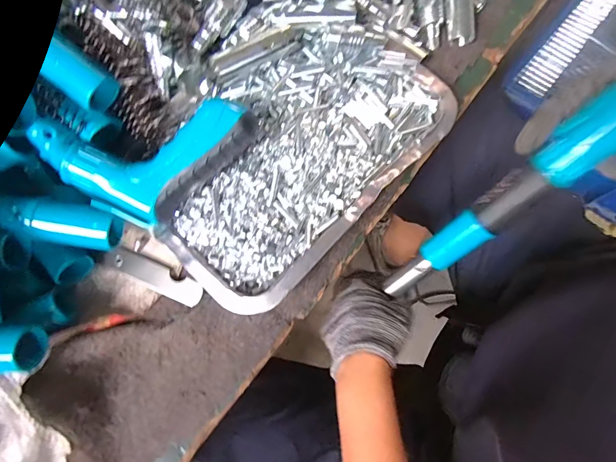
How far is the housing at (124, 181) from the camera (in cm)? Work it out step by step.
Edges: (34, 148), (256, 122)
Actual size ≈ 16.5 cm
Apparent size = √((256 - 34)² + (148 - 122)²) = 224 px
Focal length ≈ 370 px
Depth = focal length × actual size / apparent size = 370 × 16.5 / 224 = 27.3 cm
